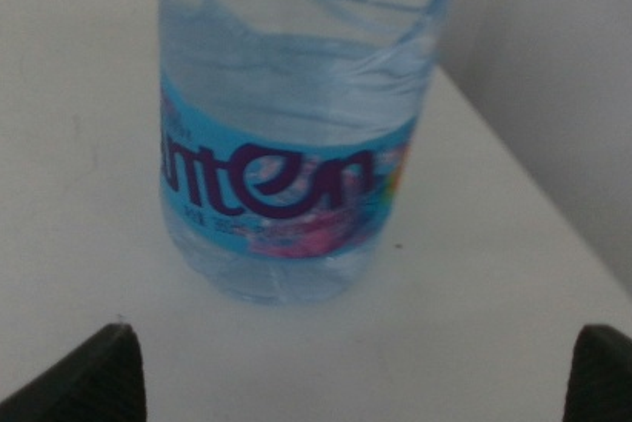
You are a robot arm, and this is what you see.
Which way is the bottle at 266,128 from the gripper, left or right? Pretty sure it's left.
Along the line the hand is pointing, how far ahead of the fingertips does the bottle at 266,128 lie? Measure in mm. I'd say 35 mm.
